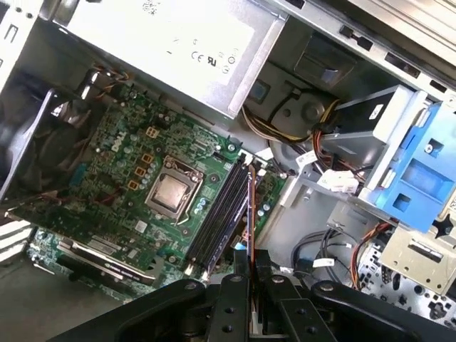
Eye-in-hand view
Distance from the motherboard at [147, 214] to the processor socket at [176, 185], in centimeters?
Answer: Estimated: 5.2 cm.
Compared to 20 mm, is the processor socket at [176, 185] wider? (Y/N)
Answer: Y.
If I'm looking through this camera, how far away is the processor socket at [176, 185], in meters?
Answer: Its depth is about 0.339 m.
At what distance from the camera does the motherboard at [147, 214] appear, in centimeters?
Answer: Maybe 34.7 cm.
